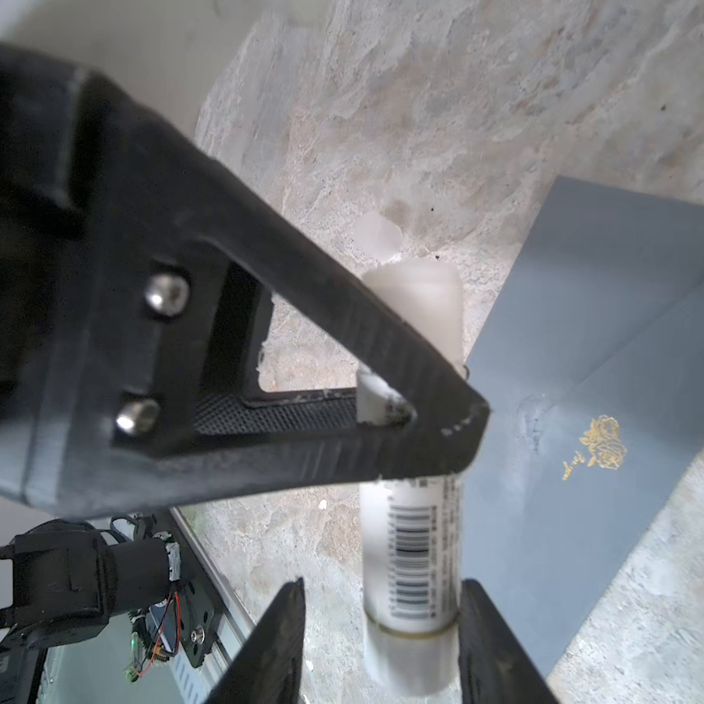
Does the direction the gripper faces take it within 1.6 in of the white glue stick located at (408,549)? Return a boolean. true
